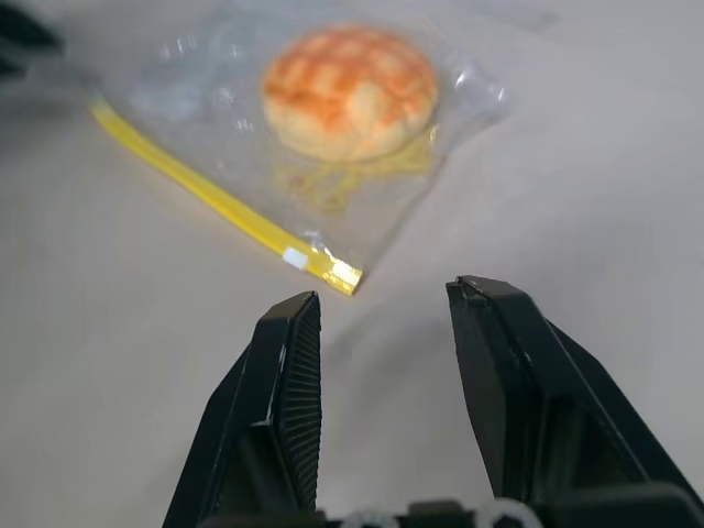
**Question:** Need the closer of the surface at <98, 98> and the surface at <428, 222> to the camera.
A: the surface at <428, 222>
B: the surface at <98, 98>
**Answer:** A: the surface at <428, 222>

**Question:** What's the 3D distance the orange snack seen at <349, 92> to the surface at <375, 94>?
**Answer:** 1.4 cm.

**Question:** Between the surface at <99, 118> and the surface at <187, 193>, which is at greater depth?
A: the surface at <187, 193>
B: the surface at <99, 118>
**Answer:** B: the surface at <99, 118>

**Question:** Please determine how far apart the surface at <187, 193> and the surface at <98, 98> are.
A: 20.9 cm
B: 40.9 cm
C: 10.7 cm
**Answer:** C: 10.7 cm

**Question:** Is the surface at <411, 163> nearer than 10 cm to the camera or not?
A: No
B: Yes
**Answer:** A: No

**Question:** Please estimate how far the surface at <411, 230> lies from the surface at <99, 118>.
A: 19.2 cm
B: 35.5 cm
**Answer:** A: 19.2 cm

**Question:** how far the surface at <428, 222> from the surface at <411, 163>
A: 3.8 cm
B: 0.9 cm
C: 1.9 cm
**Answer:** A: 3.8 cm

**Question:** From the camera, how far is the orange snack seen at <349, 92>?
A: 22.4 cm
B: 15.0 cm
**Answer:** A: 22.4 cm

